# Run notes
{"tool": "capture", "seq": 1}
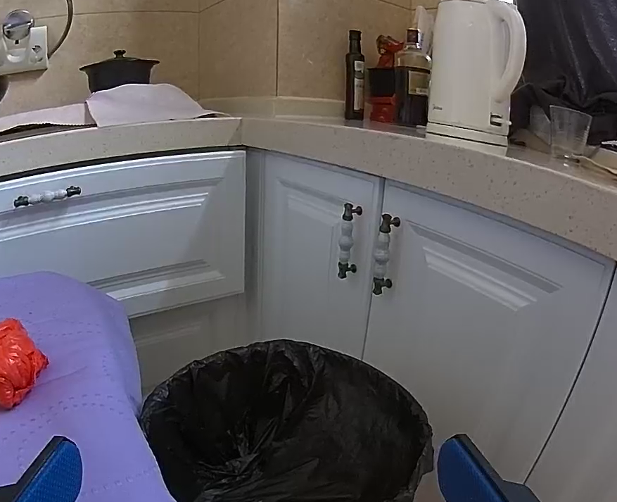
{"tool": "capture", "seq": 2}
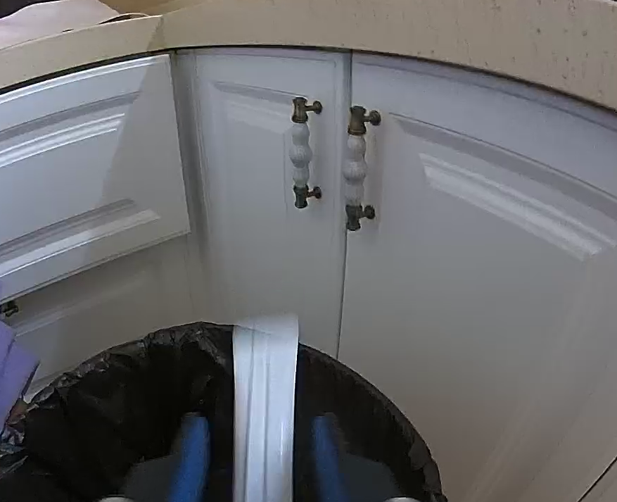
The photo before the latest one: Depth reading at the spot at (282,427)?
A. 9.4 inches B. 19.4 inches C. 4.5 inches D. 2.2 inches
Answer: B. 19.4 inches
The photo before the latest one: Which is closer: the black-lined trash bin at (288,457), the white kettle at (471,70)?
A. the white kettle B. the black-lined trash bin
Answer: B. the black-lined trash bin
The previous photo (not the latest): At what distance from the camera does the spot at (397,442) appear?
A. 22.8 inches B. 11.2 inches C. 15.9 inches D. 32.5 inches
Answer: C. 15.9 inches
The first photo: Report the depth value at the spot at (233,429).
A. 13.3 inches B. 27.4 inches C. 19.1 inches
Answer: C. 19.1 inches
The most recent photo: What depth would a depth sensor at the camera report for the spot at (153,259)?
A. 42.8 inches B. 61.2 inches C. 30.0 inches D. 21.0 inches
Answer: C. 30.0 inches
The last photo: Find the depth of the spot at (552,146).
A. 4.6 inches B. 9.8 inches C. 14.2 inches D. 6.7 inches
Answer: B. 9.8 inches
